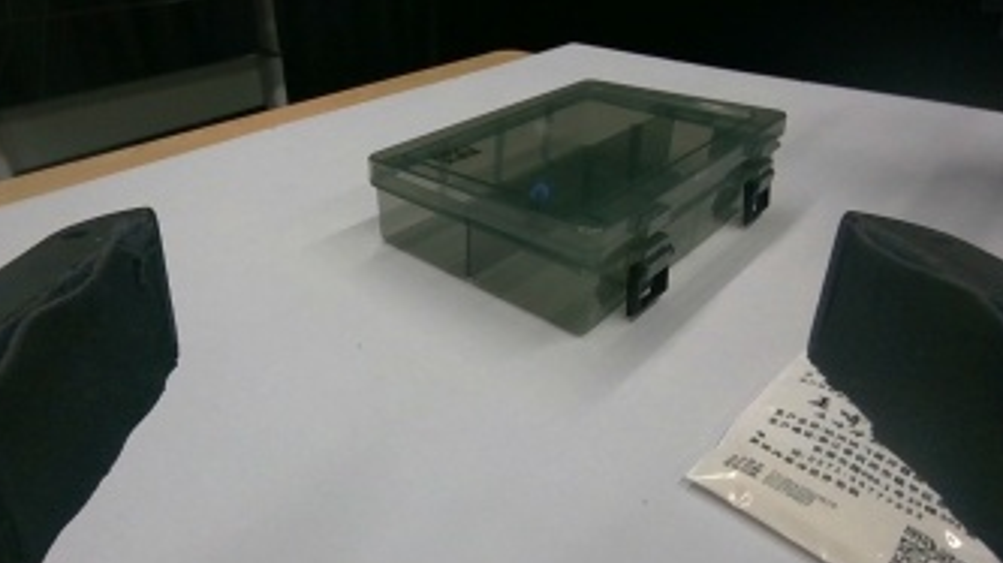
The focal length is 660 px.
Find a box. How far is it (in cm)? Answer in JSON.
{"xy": [603, 221], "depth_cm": 25.2}
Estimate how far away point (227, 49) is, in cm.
191.8
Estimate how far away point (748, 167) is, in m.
0.339
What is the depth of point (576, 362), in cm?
25.8
